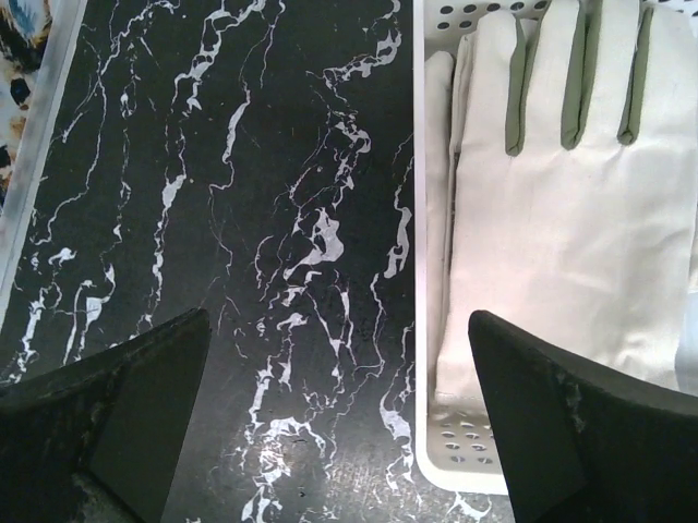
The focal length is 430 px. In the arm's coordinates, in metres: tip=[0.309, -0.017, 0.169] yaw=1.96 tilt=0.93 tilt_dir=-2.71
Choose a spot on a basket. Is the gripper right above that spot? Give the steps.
Basket: pixel (456, 447)
Going straight down, the gripper lands at: (353, 304)
Error right in the image: about 0.061 m
Error up in the image: about -0.078 m
Image right, in the arm's axes = (cos(yaw), sin(yaw)) = (cos(1.96), sin(1.96)) = (-0.379, 0.925)
Image up, in the arm's axes = (-sin(yaw), cos(yaw)) = (-0.925, -0.379)
Move = error right * image right + error up * image up = 0.061 * (-0.379, 0.925) + (-0.078) * (-0.925, -0.379) = (0.049, 0.086) m
New position = tip + move = (0.309, -0.017) + (0.049, 0.086) = (0.358, 0.069) m
Distance to move = sqrt(0.049^2 + 0.086^2) = 0.099 m
Lined up (within 0.02 m)? 0.099 >= 0.02, so no
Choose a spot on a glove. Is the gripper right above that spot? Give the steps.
Glove: pixel (578, 180)
Going straight down, the gripper lands at: (353, 304)
Error right in the image: about 0.139 m
Error up in the image: about 0.078 m
Image right, in the arm's axes = (cos(yaw), sin(yaw)) = (cos(1.96), sin(1.96)) = (-0.379, 0.925)
Image up, in the arm's axes = (-sin(yaw), cos(yaw)) = (-0.925, -0.379)
Move = error right * image right + error up * image up = 0.139 * (-0.379, 0.925) + 0.078 * (-0.925, -0.379) = (-0.125, 0.099) m
New position = tip + move = (0.309, -0.017) + (-0.125, 0.099) = (0.184, 0.082) m
Distance to move = sqrt((-0.125)^2 + 0.099^2) = 0.159 m
Lined up (within 0.02 m)? 0.159 >= 0.02, so no
